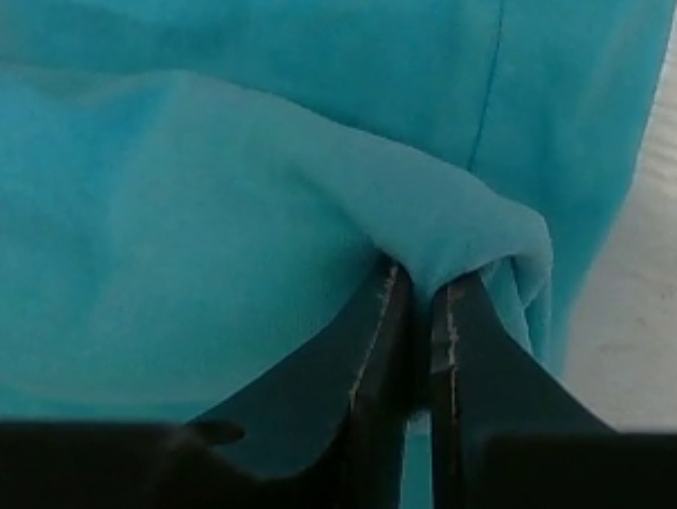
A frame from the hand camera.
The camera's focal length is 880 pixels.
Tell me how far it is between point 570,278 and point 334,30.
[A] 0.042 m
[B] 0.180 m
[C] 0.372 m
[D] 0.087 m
[D]
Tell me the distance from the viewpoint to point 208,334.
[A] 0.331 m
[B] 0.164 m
[B]
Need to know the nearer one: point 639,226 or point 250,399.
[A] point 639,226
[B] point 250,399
[B]
